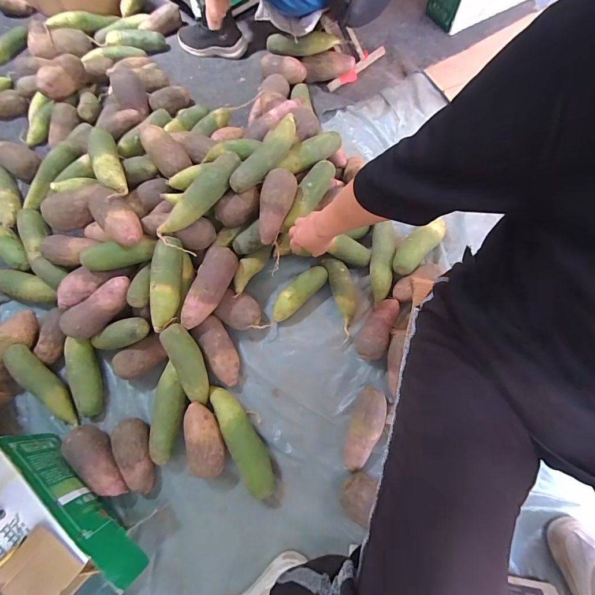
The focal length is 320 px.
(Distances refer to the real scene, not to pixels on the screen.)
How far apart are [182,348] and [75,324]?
230 mm

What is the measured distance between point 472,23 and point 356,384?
49.19 inches

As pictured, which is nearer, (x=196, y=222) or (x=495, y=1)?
(x=196, y=222)

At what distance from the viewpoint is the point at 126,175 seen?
2.378ft

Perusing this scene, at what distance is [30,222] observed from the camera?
31.00 inches

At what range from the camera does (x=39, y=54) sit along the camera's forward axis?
3.366ft

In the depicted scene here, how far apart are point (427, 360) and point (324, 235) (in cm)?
25.5

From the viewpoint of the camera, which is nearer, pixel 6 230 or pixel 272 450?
pixel 272 450

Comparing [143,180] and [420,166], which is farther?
[143,180]

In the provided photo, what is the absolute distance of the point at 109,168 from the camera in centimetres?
70.0

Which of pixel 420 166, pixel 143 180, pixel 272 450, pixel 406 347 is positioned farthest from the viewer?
pixel 143 180

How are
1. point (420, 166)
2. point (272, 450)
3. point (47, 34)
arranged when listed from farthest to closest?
point (47, 34)
point (272, 450)
point (420, 166)

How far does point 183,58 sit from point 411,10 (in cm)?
80.3

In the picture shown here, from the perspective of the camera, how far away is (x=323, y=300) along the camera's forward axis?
0.753 m

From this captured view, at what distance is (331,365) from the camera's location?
69.4 centimetres

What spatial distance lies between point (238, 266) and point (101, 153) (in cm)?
40.7

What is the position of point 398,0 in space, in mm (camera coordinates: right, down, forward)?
(355, -1040, 1121)

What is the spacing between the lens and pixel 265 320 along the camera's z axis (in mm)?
739

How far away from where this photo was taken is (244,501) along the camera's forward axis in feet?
2.007

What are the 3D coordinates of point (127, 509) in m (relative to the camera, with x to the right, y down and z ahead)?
(-0.327, 0.407, 0.616)

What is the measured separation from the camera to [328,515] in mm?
590

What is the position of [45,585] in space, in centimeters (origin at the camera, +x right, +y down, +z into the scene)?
(-38.4, 44.0, 48.9)

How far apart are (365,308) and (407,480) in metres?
0.464
